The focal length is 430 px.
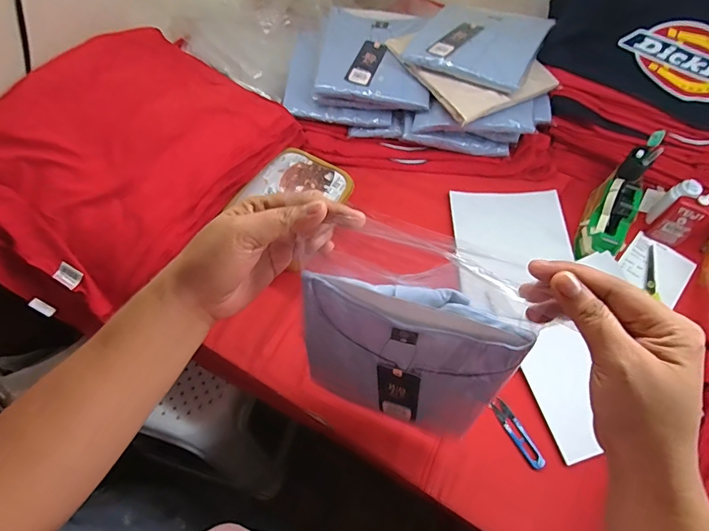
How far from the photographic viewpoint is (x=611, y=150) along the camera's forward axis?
747 mm

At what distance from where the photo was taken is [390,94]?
30.57 inches

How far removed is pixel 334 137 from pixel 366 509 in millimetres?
1119

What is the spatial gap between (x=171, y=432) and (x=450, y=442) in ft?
1.71

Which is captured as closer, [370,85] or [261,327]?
[261,327]

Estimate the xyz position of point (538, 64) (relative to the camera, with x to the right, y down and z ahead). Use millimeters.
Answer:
(329, -360, 763)

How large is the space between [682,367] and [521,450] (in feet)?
1.35

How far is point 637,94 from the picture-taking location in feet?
2.51

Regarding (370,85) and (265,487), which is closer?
(370,85)

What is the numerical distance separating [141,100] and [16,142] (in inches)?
7.70

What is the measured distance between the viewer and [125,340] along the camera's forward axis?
31.2cm

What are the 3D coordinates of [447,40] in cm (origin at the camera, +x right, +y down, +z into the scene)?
(16.7, -40.1, 76.1)

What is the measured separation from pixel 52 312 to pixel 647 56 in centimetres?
108.6

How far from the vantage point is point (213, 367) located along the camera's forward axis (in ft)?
2.83

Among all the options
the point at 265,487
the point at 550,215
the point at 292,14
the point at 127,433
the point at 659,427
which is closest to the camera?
the point at 659,427

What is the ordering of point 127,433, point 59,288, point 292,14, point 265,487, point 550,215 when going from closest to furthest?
point 127,433, point 59,288, point 550,215, point 292,14, point 265,487

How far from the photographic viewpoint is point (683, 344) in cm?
24.7

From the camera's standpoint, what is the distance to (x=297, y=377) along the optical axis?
658 millimetres

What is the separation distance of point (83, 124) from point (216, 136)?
202mm

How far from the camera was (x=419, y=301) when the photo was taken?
38.2 centimetres

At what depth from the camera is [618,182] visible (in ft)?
2.35

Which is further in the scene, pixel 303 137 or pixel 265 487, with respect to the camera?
pixel 265 487

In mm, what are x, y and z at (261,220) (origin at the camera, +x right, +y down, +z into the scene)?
(-67, -32, 309)
